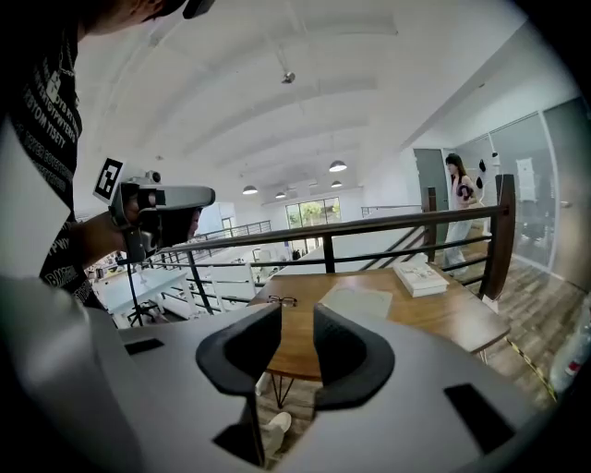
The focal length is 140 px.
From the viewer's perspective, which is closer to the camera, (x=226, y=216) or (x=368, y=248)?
(x=368, y=248)

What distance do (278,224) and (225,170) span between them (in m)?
4.057

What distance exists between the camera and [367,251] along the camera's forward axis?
2219mm

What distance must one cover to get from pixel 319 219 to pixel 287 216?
6.087 ft

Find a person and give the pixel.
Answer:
[460, 200]

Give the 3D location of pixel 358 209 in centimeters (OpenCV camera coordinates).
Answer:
(346.4, -149.0, 706.7)

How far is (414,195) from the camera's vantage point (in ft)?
8.798

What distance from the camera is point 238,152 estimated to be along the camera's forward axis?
4.270 metres

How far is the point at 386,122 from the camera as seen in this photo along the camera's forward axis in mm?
2261

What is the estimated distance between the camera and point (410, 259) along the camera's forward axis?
2.036m

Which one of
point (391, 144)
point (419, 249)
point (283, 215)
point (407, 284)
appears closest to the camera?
point (407, 284)

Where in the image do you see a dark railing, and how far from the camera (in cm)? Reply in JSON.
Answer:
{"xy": [369, 229], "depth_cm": 78.9}

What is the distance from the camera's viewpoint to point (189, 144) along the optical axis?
3065mm

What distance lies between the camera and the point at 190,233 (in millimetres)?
206

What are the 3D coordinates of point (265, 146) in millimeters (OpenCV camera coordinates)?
(-1008, -3098, 4220)

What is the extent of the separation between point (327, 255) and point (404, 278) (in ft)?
1.564

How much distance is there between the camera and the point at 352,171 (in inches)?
257.70

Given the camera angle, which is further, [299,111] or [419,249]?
[299,111]

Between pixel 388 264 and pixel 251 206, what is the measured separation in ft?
22.915
